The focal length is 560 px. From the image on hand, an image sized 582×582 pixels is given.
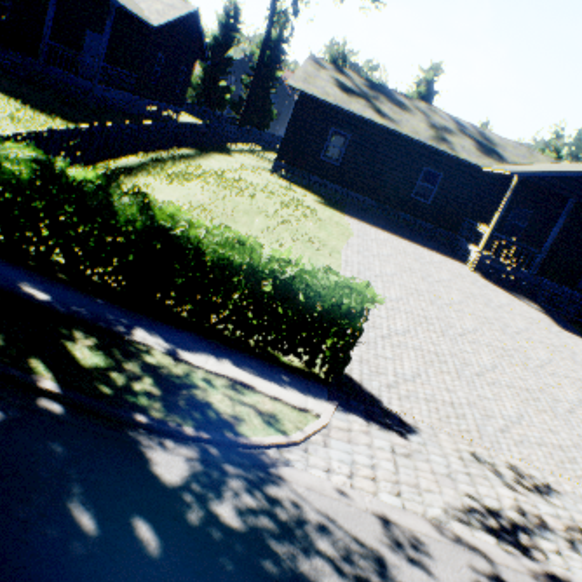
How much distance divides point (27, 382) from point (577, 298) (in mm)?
23959

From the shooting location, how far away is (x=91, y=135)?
651 inches

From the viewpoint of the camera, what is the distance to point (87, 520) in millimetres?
5024

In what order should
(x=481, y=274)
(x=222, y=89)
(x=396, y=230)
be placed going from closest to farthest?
1. (x=481, y=274)
2. (x=396, y=230)
3. (x=222, y=89)

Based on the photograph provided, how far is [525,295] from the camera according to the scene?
24.4 m

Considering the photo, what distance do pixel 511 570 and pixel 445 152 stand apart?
911 inches

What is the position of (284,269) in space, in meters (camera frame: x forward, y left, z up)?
(9.81, 0.11, 0.35)

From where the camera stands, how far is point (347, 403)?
31.6 ft

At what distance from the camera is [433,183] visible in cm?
3836

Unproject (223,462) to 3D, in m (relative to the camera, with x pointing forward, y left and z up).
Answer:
(6.63, 0.82, -2.10)

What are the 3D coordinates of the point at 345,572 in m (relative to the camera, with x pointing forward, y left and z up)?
(5.60, -0.57, -2.95)

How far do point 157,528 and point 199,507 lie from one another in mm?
582

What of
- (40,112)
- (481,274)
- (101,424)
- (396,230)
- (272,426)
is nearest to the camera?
(101,424)

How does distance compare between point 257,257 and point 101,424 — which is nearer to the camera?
point 101,424

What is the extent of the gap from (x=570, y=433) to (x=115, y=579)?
1109cm

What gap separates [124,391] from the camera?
23.5 feet

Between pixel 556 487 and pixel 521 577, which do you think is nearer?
pixel 521 577

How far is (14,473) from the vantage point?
525 cm

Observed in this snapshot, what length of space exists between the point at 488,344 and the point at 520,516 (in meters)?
8.53

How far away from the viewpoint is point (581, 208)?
1055 inches

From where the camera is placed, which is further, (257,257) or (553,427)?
(553,427)

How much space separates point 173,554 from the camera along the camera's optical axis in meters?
4.98

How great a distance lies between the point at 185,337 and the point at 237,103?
52.9 meters
